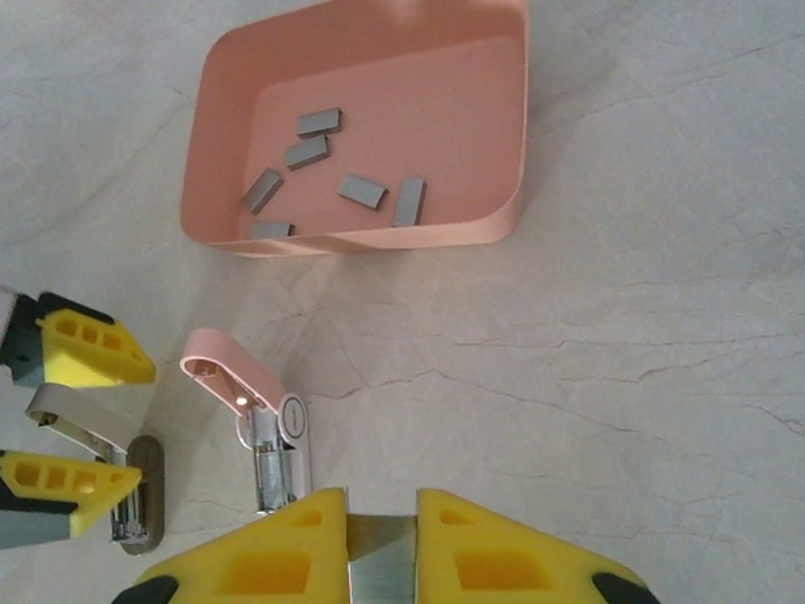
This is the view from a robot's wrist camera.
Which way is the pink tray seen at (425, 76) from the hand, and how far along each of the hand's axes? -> Travel 1.1 inches to the right, 2.6 inches up and 9.9 inches forward.
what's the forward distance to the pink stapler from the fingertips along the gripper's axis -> It's 5.7 inches.
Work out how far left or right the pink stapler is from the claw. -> Close to 2.0 inches to the left.
